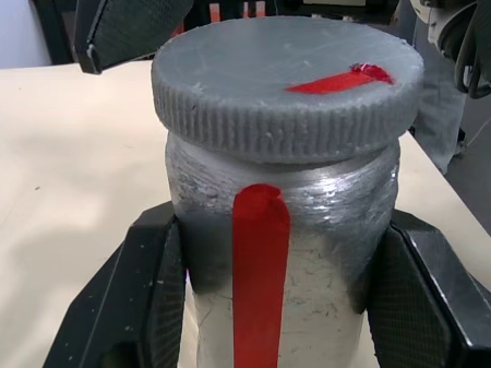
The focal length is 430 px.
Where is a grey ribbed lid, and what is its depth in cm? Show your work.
Position in the image: (224, 75)
Endpoints: (153, 89), (418, 89)
Size in pixels = 418 - 153 = 265 px
Physical size ≈ 4.1 cm
Depth = focal length × physical size / size in pixels = 430 × 4.1 / 265 = 6.7 cm
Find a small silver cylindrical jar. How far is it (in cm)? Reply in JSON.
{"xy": [240, 114], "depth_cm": 6.0}
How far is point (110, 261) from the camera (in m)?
0.072
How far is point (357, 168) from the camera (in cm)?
6.6
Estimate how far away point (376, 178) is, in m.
0.069
